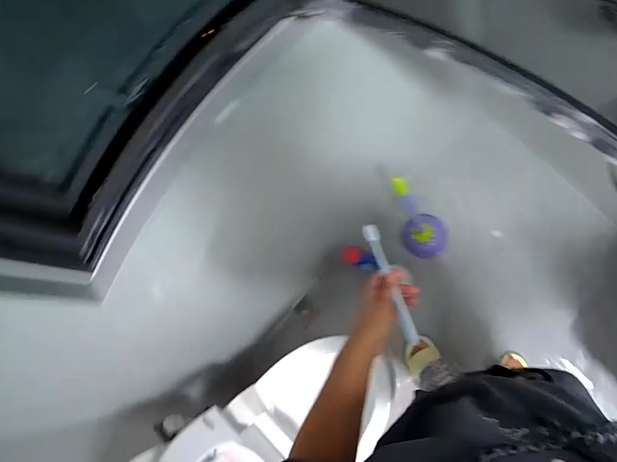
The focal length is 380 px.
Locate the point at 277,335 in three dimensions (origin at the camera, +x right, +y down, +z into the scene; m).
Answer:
(-0.128, 0.379, 1.380)

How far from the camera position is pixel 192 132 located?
698mm

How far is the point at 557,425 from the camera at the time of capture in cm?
24.3

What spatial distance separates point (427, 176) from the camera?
1.296m

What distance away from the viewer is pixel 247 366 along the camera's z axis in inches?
49.57

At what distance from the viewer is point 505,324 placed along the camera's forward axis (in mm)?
1171

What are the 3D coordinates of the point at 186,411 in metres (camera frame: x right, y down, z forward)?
(-0.434, 0.538, 1.077)

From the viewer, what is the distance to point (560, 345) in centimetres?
106.8

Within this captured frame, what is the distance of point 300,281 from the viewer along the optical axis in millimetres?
1383

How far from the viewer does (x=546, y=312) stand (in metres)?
1.089

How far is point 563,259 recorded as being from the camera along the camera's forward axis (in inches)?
42.56

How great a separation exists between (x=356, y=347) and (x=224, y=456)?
2.343 ft

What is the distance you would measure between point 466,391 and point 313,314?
3.793 ft

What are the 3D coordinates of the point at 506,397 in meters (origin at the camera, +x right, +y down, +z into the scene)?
(0.185, 0.162, 0.302)
